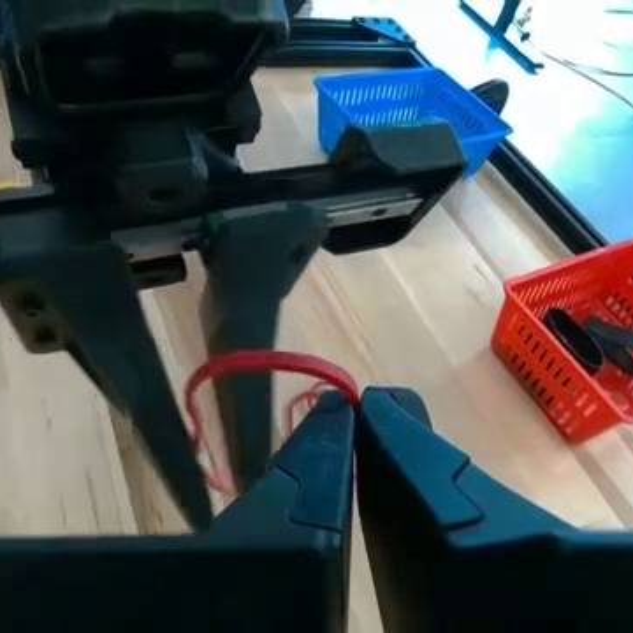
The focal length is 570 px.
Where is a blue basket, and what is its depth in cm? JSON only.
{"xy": [389, 97], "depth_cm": 54.8}
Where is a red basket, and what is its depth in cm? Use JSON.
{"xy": [616, 283], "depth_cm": 44.7}
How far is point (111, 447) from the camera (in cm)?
30.2
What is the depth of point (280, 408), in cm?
34.0
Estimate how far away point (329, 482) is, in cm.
6.8
